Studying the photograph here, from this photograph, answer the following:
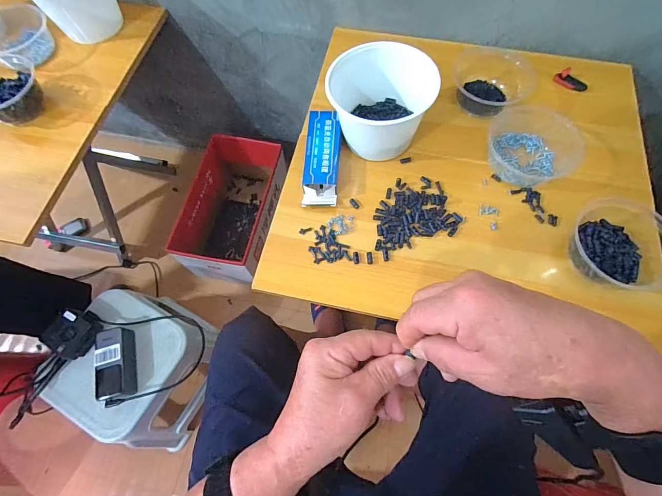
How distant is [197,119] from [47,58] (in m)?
0.43

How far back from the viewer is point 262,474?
9.39 inches

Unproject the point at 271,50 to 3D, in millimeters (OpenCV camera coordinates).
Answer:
(-141, -468, 811)

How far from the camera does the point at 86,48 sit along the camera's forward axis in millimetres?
751

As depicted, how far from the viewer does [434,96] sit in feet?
1.66

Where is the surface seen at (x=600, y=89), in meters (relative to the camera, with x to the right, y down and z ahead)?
(0.487, -0.287, 0.620)

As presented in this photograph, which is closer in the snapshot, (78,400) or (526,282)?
(526,282)

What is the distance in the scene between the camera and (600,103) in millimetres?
614

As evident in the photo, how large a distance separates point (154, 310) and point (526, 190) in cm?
78.5

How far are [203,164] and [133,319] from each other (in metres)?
0.45

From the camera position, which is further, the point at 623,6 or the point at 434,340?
the point at 623,6

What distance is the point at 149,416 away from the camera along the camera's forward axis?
2.299 ft

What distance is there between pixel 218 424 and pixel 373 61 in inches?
23.06

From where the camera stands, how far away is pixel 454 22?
66.9cm

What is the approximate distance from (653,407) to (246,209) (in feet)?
3.48

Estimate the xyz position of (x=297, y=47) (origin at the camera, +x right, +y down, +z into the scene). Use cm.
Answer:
(-7.6, -45.9, 78.5)

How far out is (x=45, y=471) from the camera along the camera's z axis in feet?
2.94

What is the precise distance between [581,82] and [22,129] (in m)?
1.06

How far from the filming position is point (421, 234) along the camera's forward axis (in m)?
0.53

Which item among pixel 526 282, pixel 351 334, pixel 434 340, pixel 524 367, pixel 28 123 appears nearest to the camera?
pixel 524 367

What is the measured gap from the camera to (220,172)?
1.06 meters

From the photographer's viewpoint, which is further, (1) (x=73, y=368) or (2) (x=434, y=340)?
(1) (x=73, y=368)

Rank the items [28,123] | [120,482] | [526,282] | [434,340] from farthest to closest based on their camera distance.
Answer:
[120,482]
[28,123]
[526,282]
[434,340]
